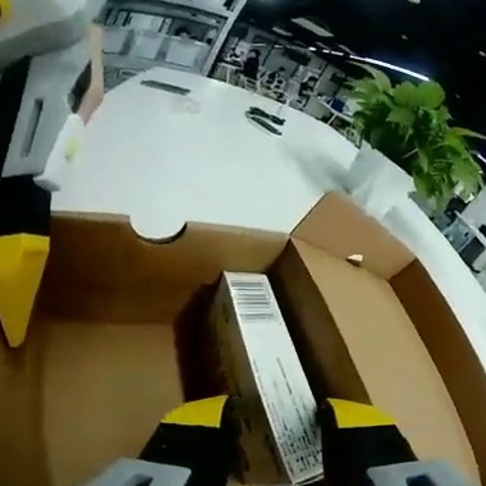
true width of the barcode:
20 mm
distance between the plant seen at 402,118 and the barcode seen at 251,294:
482 mm
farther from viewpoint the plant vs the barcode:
the plant
